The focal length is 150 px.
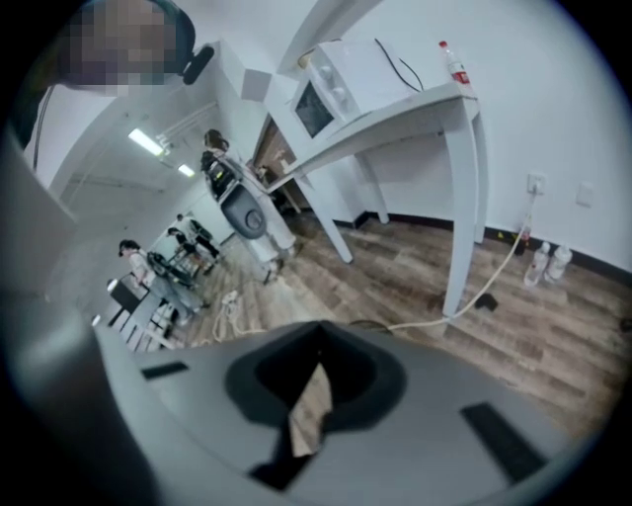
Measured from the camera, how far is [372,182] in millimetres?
1004

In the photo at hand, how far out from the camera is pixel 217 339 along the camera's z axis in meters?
1.09

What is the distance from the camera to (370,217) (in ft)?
4.44

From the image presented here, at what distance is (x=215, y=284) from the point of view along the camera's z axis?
222.0cm

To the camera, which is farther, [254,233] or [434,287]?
[254,233]

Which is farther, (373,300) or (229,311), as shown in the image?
(229,311)

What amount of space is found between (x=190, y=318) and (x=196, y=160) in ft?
14.88

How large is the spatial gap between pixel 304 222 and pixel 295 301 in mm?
1371

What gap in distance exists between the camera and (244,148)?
7.757 ft

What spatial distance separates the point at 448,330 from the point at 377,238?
0.77 meters

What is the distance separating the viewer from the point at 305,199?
7.312 ft

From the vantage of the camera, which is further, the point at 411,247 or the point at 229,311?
the point at 229,311

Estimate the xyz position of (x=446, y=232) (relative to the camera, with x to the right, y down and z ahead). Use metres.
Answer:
(0.790, -0.105, 0.789)

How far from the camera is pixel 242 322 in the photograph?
112.2 cm

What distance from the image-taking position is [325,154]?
0.45 meters

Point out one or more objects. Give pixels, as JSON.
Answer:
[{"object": "microwave", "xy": [346, 85]}]

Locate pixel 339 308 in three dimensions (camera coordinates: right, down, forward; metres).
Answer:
(0.095, 0.340, 0.815)

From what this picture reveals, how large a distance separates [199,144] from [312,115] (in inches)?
189.50
